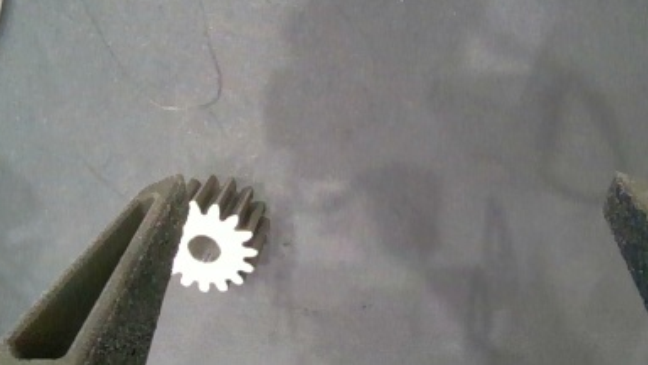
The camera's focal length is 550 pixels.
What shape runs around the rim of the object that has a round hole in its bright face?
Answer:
Evenly spaced teeth
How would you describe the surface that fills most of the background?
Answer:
A flat, smudged grey surface
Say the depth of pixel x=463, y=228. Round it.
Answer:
roughly 0.27 meters
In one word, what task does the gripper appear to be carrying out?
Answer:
Grasping
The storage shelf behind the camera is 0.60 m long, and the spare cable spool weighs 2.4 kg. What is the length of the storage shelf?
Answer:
The storage shelf is 0.60 m long.
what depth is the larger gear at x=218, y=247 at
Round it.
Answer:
roughly 0.27 meters
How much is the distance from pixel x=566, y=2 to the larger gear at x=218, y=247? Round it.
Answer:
roughly 0.19 meters
